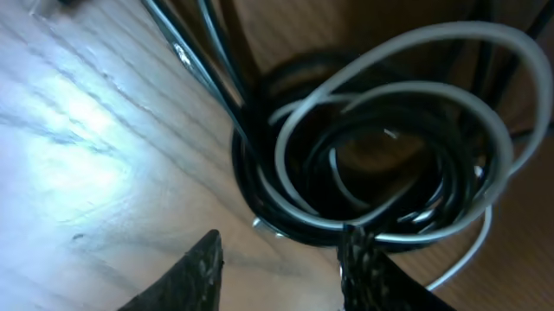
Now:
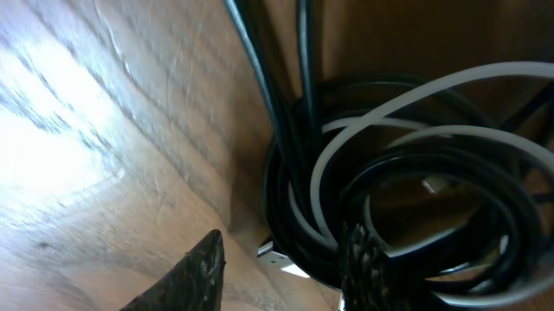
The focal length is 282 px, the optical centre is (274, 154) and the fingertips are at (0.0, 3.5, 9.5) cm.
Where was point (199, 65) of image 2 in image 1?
[171, 71]
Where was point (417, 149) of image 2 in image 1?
[358, 114]
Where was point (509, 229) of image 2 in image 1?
[450, 173]
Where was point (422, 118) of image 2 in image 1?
[356, 88]
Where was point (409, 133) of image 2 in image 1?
[350, 103]
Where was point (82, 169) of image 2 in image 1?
[98, 171]
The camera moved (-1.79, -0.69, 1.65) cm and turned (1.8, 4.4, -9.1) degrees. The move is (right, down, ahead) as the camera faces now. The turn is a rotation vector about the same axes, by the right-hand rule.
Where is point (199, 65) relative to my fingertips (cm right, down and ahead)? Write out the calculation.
In image 1: (171, 71)
Lens distortion: small
Without the rotation = (171, 71) rotated by (-1.8, -4.4, 9.1) degrees = (161, 61)
Parallax in x = 161 - 199 = -38 px
Pixels from centre = 161 - 274 = -113 px
Depth = (focal length · move right - pixels from centre · move ahead) / parallax = (282 · (-1.79) - (-113) · 1.65) / (-38) = (-504.78 - (-186.45)) / (-38) = -318.33 / (-38) = 8.4 cm
Right of the camera = (x - centre x) · depth / focal length = (199 - 274) · 8.4 / 282 = -2.2 cm
Down from the camera = (y - centre y) · depth / focal length = (65 - 154) · 8.4 / 282 = -2.7 cm
Offset = (right, down, depth) - fingertips = (-2.2, -2.7, 8.4) - (0.0, 3.5, 9.5) = (-2.2, -6.2, -1.1) cm
Between the fingers? no
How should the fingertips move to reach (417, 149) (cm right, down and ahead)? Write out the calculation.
In image 1: (358, 114)
Lens distortion: small
Without the rotation = (358, 114) rotated by (-1.8, -4.4, 9.1) degrees = (339, 135)
Parallax in x = 339 - 417 = -78 px
Pixels from centre = 339 - 274 = 65 px
Depth = (focal length · move right - pixels from centre · move ahead) / parallax = (282 · (-1.79) - 65 · 1.65) / (-78) = (-504.78 - 107.25) / (-78) = -612.03 / (-78) = 7.8 cm
Right of the camera = (x - centre x) · depth / focal length = (417 - 274) · 7.8 / 282 = 4.0 cm
Down from the camera = (y - centre y) · depth / focal length = (149 - 154) · 7.8 / 282 = -0.1 cm
Offset = (right, down, depth) - fingertips = (4.0, -0.1, 7.8) - (0.0, 3.5, 9.5) = (4.0, -3.6, -1.7) cm
Between the fingers? no
